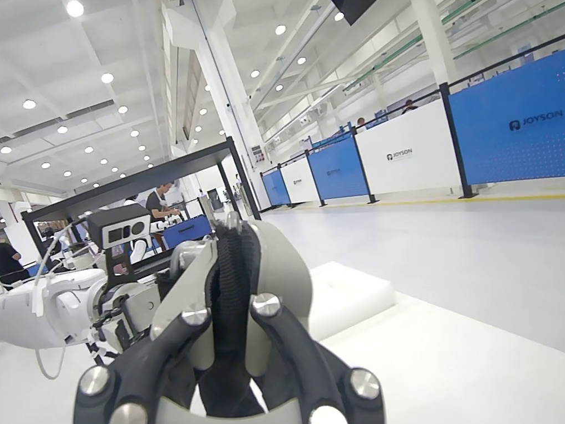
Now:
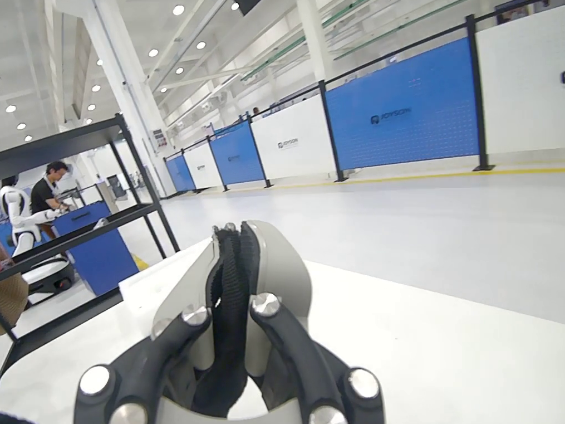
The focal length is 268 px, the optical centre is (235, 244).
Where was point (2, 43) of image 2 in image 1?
[132, 77]
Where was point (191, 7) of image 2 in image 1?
[293, 25]
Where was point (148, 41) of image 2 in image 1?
[251, 63]
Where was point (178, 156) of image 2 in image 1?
[275, 171]
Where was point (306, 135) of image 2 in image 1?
[423, 145]
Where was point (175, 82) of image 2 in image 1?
[275, 99]
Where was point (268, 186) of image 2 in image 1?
[372, 202]
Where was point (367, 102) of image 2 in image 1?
[501, 104]
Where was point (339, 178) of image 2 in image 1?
[466, 194]
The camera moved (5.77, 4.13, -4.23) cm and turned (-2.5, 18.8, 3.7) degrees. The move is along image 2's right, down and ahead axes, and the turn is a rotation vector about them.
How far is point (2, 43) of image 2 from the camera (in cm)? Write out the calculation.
Match in image 1: (132, 77)
Lens distortion: too large to triangulate
Estimated depth ~ 415.2 cm
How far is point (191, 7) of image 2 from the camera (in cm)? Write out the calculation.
Match in image 1: (293, 25)
Lens distortion: too large to triangulate
Estimated depth ~ 465.3 cm
